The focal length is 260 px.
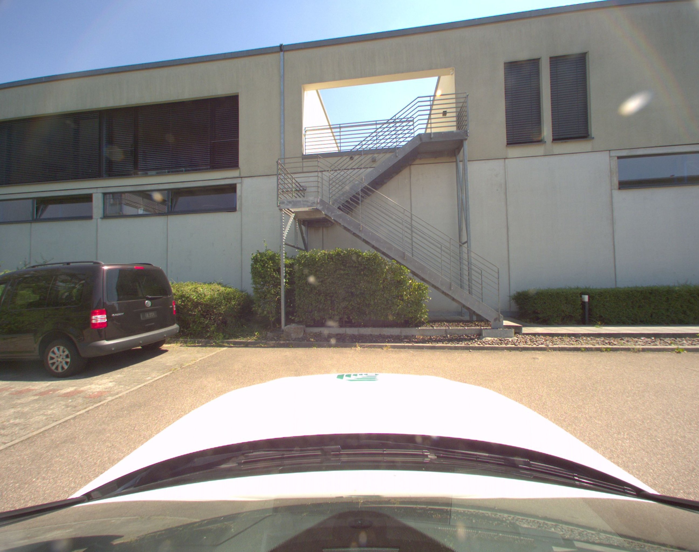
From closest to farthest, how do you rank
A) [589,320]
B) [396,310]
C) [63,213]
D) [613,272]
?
[396,310] < [589,320] < [613,272] < [63,213]

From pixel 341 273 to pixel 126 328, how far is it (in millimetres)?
4183

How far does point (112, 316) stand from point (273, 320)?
309 cm

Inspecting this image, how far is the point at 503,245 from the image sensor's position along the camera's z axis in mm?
7992

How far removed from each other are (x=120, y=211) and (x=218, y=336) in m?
8.32

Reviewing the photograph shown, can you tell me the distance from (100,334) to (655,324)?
11591 mm

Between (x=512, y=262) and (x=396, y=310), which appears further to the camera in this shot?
(x=512, y=262)

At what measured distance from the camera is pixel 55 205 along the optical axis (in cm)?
1062

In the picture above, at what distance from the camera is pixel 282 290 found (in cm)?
657

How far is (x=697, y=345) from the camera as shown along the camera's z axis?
4951 millimetres

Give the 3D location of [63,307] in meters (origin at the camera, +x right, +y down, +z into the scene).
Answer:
(-4.72, 0.53, 4.24)

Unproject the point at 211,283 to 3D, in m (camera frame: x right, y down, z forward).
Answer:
(-4.47, 0.28, 8.17)

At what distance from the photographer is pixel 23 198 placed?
10.2 metres

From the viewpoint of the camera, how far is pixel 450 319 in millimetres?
7250

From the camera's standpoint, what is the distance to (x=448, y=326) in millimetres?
6128

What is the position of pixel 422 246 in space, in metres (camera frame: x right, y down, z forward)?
(1.82, -0.73, 7.02)

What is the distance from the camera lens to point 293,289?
711cm

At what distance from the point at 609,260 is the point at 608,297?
1855 mm

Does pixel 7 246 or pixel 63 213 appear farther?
pixel 63 213

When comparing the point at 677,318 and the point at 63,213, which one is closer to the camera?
the point at 677,318

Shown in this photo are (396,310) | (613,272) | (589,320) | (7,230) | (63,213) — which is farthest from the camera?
(63,213)

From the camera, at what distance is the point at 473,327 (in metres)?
5.89

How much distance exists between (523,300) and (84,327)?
945 cm
